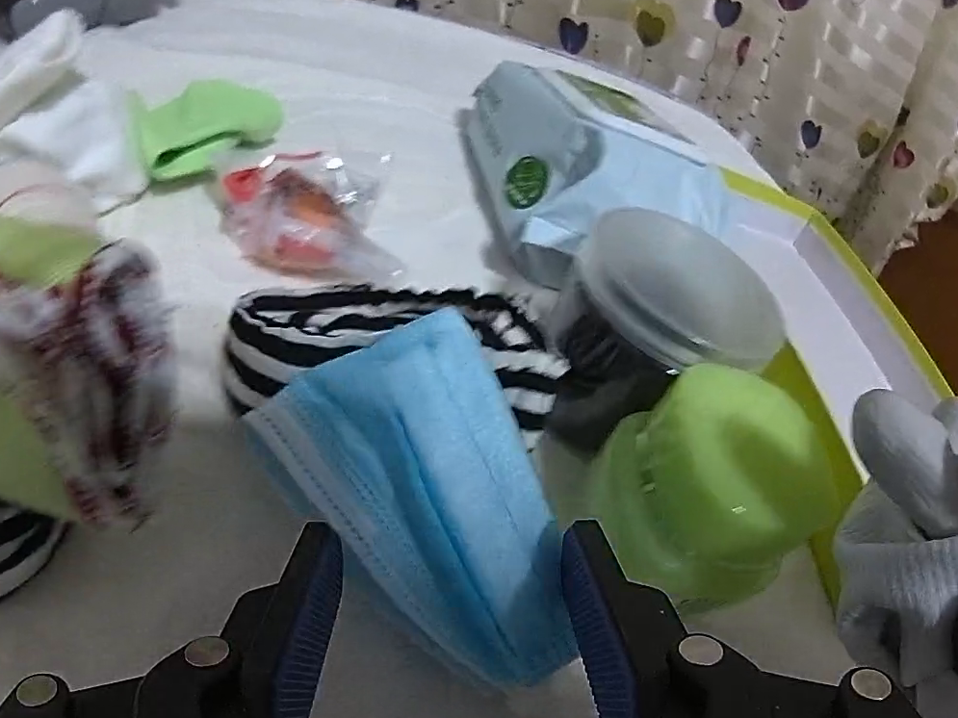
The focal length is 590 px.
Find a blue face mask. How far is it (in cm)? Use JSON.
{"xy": [393, 444], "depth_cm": 11.4}
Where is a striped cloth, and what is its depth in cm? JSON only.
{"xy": [281, 335], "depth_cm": 13.9}
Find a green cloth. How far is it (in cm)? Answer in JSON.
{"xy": [179, 136], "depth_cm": 20.5}
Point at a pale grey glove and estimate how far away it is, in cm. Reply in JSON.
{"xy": [949, 518], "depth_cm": 7.3}
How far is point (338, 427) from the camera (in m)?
0.117
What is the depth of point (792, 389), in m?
0.204
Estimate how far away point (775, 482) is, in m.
0.118
